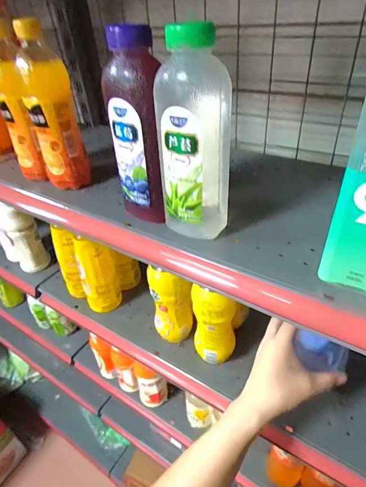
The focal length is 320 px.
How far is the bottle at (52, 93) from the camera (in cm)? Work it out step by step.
Opposite edges: (28, 16), (70, 189)
Physical size ≈ 23.5 cm
Apparent size = √((70 - 28)² + (189 - 16)²) = 178 px
Depth = focal length × physical size / apparent size = 320 × 23.5 / 178 = 42.2 cm
